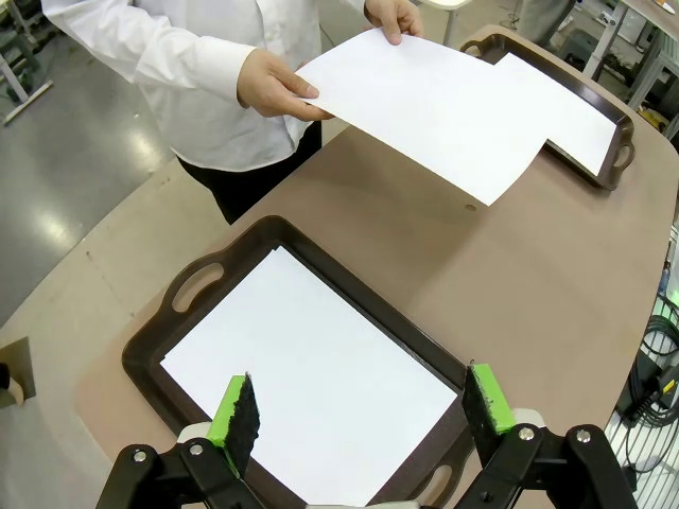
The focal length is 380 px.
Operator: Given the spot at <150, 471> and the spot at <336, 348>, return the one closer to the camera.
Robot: The spot at <150, 471>.
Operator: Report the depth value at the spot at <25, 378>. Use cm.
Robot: About 117.3 cm.
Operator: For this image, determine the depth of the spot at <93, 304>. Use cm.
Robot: About 132.9 cm.
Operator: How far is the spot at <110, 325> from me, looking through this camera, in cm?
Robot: About 129.7 cm.
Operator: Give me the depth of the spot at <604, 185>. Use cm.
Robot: About 54.6 cm.
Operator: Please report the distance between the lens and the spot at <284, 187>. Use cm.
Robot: About 55.6 cm.
